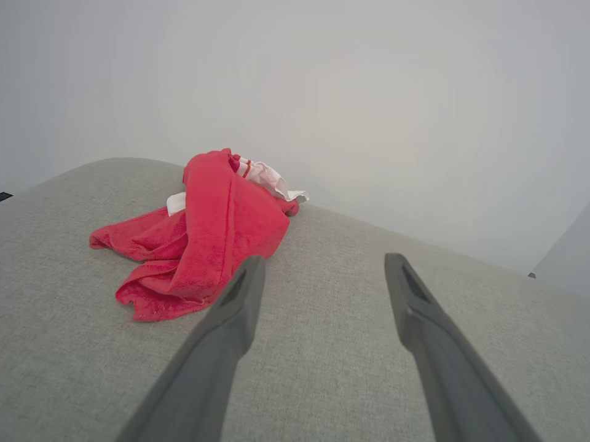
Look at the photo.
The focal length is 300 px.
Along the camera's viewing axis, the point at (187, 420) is 5.8 cm out.
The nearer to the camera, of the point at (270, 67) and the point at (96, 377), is the point at (96, 377).
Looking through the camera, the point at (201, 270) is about 22.8 cm away.
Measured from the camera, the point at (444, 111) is 57.2 cm away.
